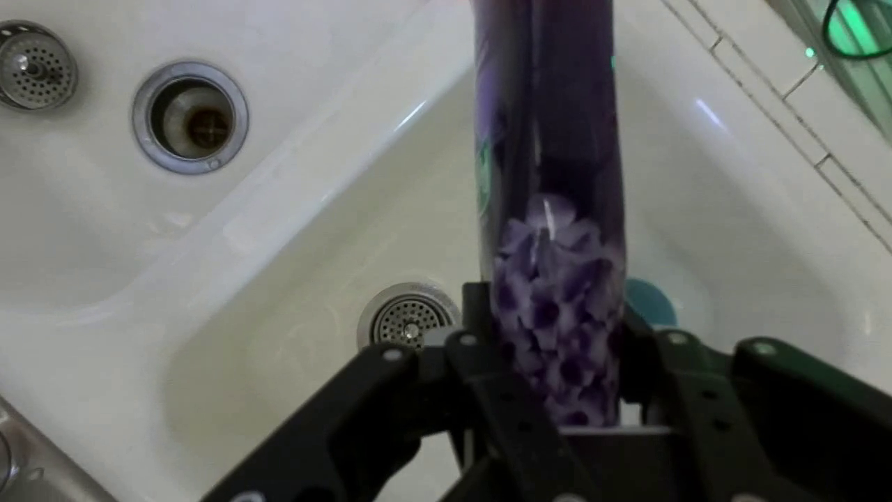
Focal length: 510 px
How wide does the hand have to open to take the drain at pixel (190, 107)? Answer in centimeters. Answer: 11.2 cm
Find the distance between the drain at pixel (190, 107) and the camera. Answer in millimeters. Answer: 525 mm
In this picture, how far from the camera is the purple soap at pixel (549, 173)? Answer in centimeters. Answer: 12.6 cm
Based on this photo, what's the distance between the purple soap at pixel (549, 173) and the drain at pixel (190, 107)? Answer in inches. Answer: 20.1 in
